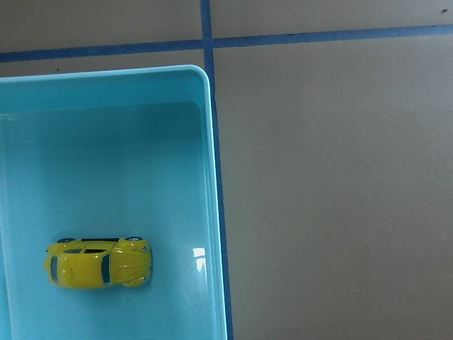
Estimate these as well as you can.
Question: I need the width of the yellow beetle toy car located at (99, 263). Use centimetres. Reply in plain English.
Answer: A grasp on the yellow beetle toy car located at (99, 263) requires a jaw opening of about 5.0 cm.

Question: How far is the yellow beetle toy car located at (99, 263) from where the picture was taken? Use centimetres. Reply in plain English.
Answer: The yellow beetle toy car located at (99, 263) is at a depth of 31.4 cm.

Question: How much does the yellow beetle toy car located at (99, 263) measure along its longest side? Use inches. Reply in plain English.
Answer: Along its longest axis, the yellow beetle toy car located at (99, 263) measures 4.1 in.

